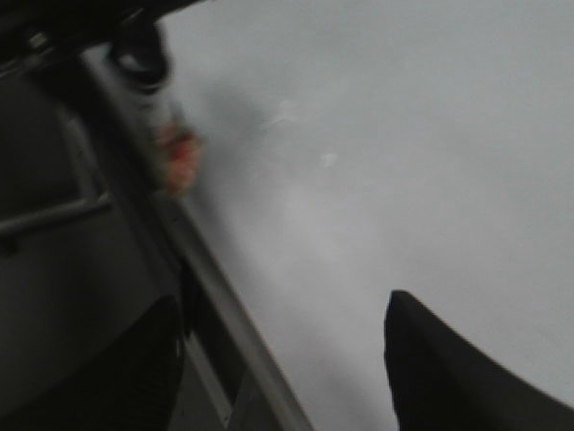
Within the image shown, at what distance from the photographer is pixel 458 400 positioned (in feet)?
0.249

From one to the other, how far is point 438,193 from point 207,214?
17.6cm

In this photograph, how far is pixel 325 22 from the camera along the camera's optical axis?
13.81 inches

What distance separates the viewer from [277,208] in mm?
342

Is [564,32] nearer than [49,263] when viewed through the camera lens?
Yes

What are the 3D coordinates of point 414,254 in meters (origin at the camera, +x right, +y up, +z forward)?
(0.077, -0.023, 0.286)

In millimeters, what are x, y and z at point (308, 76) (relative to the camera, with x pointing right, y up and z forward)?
(16, 104, 350)

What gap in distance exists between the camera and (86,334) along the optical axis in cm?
122.8

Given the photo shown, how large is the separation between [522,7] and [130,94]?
232 millimetres

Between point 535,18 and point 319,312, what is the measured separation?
220mm

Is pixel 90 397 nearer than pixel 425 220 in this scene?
Yes

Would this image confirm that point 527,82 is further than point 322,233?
No

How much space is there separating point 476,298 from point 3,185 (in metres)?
1.302

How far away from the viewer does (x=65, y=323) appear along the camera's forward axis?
124.0 centimetres

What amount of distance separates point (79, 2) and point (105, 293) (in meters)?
1.180

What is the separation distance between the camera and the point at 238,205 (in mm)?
358

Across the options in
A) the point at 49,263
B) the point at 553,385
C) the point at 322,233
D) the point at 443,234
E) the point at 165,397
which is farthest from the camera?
the point at 49,263

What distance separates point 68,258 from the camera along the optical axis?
51.21 inches

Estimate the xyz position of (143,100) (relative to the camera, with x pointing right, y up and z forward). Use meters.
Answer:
(-0.062, 0.050, 0.205)

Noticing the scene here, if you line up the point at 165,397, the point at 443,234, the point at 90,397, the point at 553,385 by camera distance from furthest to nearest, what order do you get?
the point at 443,234
the point at 553,385
the point at 165,397
the point at 90,397

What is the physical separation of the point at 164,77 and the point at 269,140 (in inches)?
6.13

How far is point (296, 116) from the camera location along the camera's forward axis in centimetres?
34.8

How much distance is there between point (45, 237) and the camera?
4.366ft
